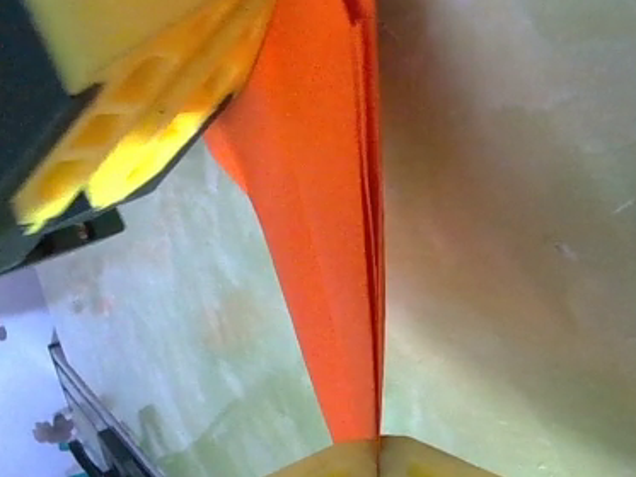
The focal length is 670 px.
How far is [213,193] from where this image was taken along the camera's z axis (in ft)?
0.62

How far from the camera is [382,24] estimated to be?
0.10 m

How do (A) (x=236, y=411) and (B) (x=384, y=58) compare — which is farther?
(A) (x=236, y=411)

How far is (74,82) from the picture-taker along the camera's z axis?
0.301ft

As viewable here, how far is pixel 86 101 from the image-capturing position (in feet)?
0.31

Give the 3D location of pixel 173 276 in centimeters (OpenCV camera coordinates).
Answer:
(-5.3, 1.4, 25.1)

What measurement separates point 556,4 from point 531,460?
2.87 inches

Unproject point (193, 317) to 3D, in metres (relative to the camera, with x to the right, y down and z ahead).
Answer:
(-0.044, 0.028, 0.245)

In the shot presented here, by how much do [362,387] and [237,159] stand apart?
0.06 m

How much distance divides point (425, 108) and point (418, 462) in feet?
0.17

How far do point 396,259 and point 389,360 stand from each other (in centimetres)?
2.6

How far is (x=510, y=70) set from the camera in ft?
0.28

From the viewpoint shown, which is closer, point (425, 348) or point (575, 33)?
point (575, 33)

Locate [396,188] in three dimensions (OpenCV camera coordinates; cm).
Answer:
(1.4, -0.9, 11.6)

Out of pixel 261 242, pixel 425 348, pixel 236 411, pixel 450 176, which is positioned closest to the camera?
pixel 450 176

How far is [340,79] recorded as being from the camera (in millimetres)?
110

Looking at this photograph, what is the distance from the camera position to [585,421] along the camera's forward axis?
0.313 feet

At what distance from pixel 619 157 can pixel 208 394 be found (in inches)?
8.35

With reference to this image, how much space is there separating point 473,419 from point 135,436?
0.36 meters

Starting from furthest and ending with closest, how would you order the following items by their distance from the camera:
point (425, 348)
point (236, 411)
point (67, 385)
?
point (67, 385)
point (236, 411)
point (425, 348)

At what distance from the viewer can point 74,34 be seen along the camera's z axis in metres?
0.09

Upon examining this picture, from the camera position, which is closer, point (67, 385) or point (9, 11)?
point (9, 11)

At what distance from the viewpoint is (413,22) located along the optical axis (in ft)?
0.32
